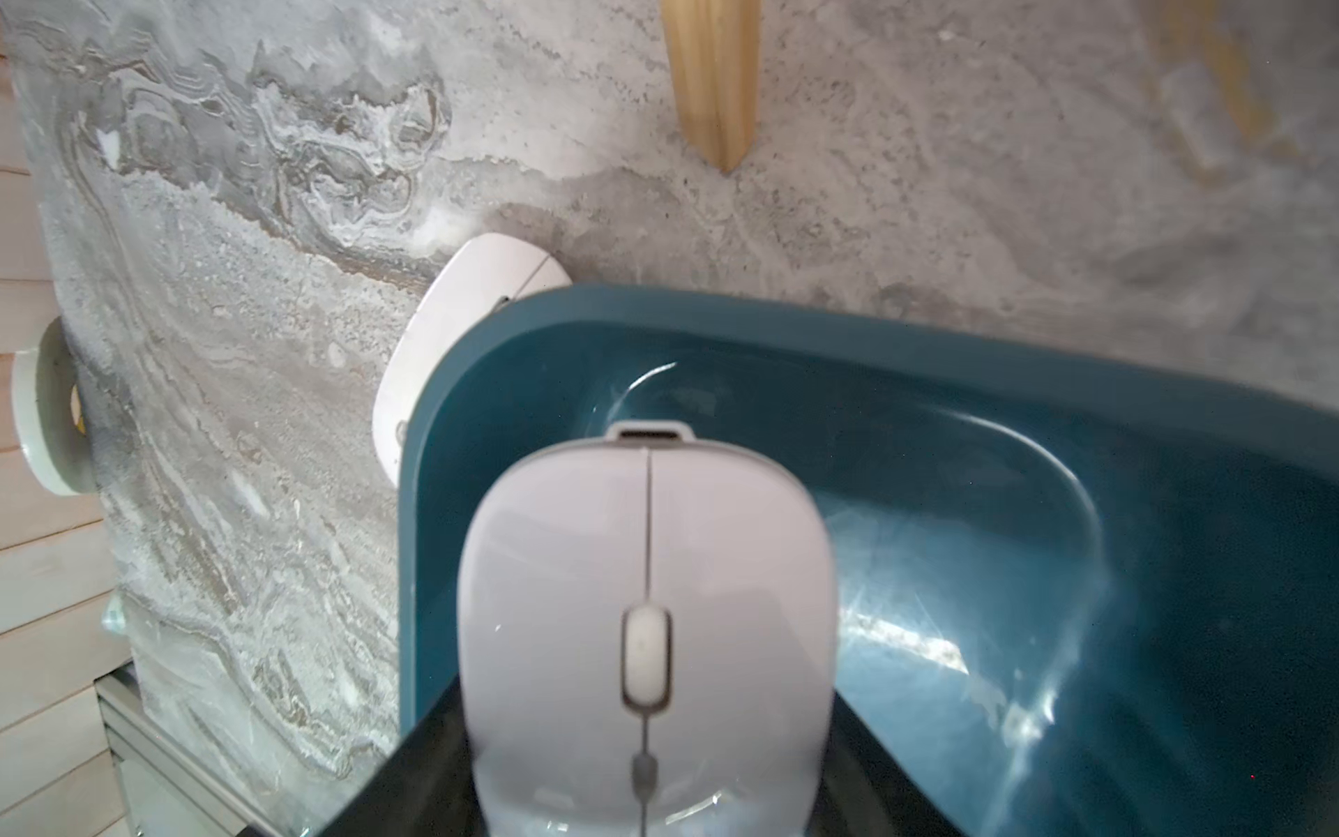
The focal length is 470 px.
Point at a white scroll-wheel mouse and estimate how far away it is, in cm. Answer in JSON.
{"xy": [648, 612], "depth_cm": 6.3}
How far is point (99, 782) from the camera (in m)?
0.423
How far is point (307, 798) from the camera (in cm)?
28.9
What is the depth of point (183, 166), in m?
0.210
